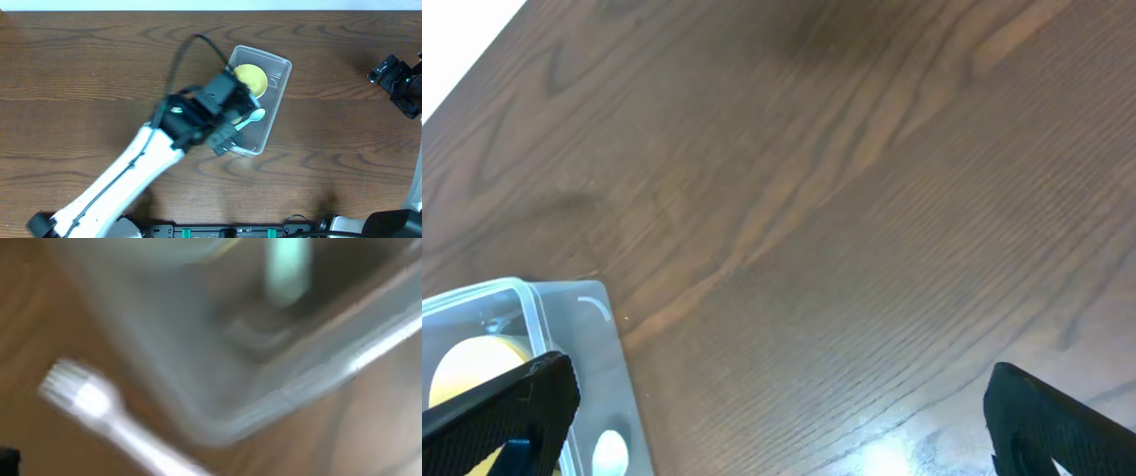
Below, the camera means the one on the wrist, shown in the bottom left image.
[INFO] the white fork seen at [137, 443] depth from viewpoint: 36.1 cm
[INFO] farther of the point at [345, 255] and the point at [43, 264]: The point at [43, 264]
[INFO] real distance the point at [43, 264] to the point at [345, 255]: 20.4 cm
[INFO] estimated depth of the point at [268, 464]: 34.2 cm
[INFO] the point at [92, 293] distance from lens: 35.1 cm
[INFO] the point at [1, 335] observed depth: 37.2 cm
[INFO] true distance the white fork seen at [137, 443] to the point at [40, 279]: 13.0 cm
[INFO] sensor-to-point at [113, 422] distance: 36.2 cm
